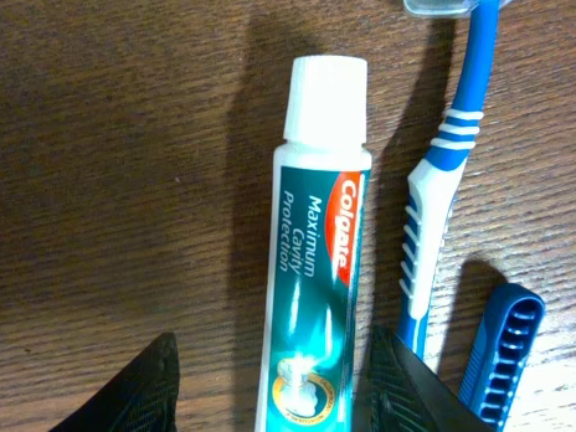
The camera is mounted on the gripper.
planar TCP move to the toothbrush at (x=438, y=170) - Right by 4.2cm / up by 4.0cm.
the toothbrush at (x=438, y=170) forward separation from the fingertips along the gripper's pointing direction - 1.8cm.
